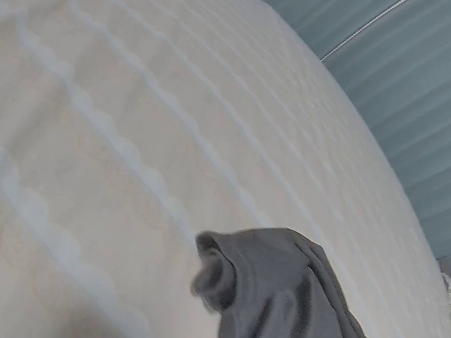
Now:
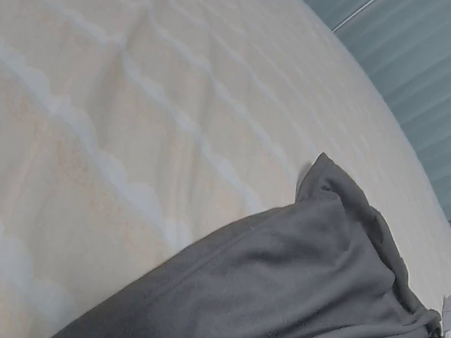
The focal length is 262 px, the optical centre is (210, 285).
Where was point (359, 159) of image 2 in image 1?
[314, 186]
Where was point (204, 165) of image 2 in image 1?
out of view
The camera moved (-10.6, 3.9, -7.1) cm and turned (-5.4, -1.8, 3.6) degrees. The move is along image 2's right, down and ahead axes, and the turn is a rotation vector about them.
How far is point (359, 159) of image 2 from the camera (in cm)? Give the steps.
Match in image 1: (314, 186)
Lens distortion: too large to triangulate
Depth by eye ≈ 35.8 cm
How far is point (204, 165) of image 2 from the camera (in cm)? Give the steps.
Match in image 1: out of view, so can't triangulate
Depth by eye ≈ 17.1 cm
